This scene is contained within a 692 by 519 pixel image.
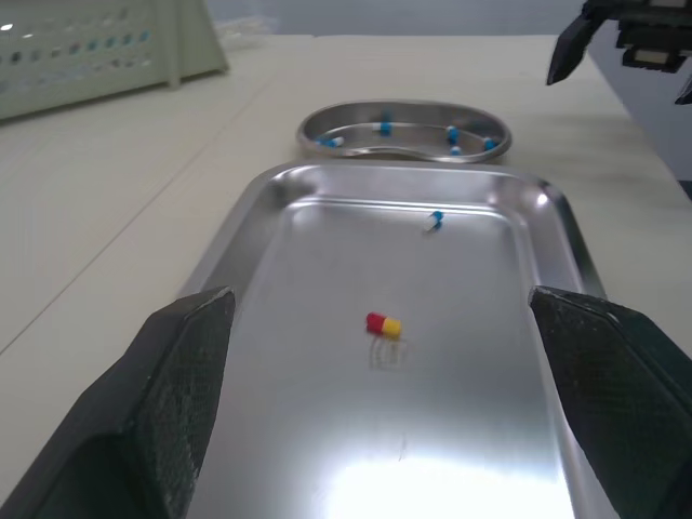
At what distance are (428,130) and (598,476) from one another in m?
0.363

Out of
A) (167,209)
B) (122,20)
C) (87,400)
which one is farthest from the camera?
(122,20)

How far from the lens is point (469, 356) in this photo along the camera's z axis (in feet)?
0.696

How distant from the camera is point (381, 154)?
0.373m

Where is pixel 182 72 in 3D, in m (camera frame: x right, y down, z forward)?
(-0.225, -0.245, 0.556)

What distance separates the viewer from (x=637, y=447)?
0.216 ft

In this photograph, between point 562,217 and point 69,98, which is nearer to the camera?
point 562,217

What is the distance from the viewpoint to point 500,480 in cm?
16.7

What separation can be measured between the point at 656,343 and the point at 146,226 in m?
0.331

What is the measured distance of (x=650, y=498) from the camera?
2.50 inches

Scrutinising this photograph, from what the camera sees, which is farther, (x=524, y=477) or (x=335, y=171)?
(x=335, y=171)

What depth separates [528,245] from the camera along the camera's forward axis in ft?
0.891

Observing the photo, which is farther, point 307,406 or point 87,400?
point 307,406

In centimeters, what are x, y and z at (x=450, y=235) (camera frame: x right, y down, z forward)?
(6.6, -1.6, 28.7)

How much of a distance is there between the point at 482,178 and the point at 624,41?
0.448 feet

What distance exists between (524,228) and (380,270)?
4.07 inches

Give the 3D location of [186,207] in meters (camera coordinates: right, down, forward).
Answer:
(-0.133, -0.041, 0.340)

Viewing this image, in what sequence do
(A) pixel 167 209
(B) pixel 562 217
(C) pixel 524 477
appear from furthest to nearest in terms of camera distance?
(A) pixel 167 209
(B) pixel 562 217
(C) pixel 524 477

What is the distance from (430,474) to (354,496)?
0.032 m

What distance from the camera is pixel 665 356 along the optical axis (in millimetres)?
65

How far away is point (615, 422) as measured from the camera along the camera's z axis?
71mm

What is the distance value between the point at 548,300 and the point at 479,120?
1.047 ft

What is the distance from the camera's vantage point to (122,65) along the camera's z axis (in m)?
0.509
